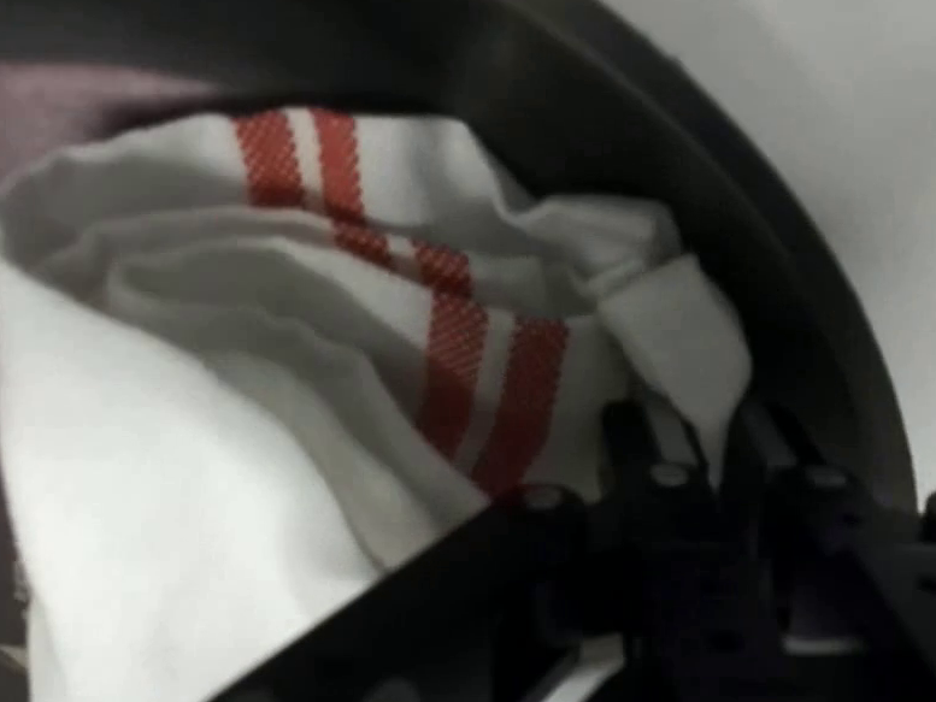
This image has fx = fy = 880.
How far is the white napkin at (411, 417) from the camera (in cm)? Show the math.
True size ≈ 13.0 cm
Opposite edges: (2, 466), (749, 377)
Size in pixels = sqrt((749 - 2)^2 + (466 - 377)^2) = 752 px
Distance from the camera = focal length * true size / size in pixels = 880 * 13.0 / 752 = 15.2 cm
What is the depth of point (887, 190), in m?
0.193
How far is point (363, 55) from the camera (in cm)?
15.7
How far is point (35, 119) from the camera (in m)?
0.160
